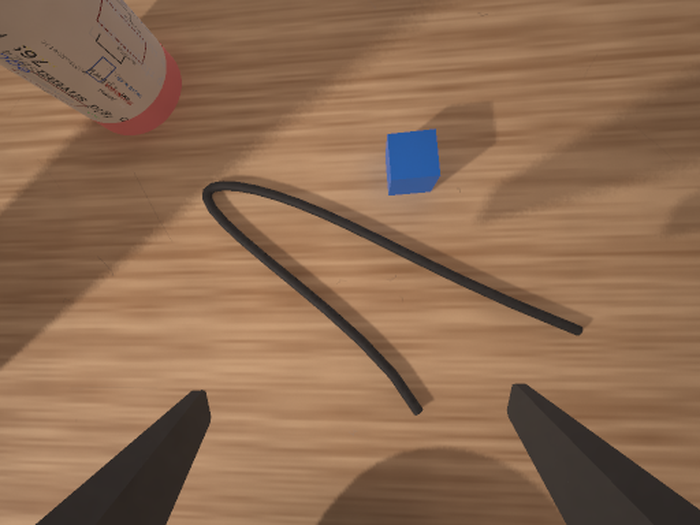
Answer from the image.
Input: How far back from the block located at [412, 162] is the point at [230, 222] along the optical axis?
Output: Roughly 3 centimetres
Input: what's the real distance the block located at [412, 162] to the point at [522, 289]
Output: Roughly 10 centimetres
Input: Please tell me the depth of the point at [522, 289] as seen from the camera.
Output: Roughly 17 centimetres
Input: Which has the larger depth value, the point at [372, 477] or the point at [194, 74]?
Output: The point at [194, 74]
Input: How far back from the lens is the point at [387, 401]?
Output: Roughly 17 centimetres
